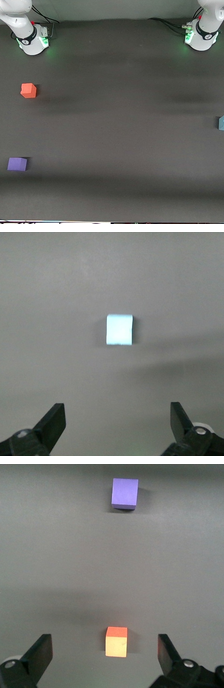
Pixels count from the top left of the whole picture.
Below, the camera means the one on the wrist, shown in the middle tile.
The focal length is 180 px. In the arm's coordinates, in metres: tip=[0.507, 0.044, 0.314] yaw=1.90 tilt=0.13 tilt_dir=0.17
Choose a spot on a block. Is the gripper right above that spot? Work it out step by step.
Block: pixel (119, 329)
Going straight down, the gripper lands at: (128, 343)
Offset right in the picture ≈ -0.019 m
Offset up in the picture ≈ 0.044 m
Picture right, in the arm's axes = (cos(yaw), sin(yaw)) = (cos(1.90), sin(1.90)) = (-0.323, 0.946)
Picture up, in the arm's axes = (-sin(yaw), cos(yaw)) = (-0.946, -0.323)
Move = offset right × picture right + offset up × picture up = -0.019 × (-0.323, 0.946) + 0.044 × (-0.946, -0.323) = (-0.035, -0.032) m
New position = tip + move = (0.507, 0.044) + (-0.035, -0.032) = (0.472, 0.012) m
Distance to move = √((-0.035)² + (-0.032)²) = 0.047 m
Lined up (within 0.02 m)? 0.047 ≥ 0.02, so no
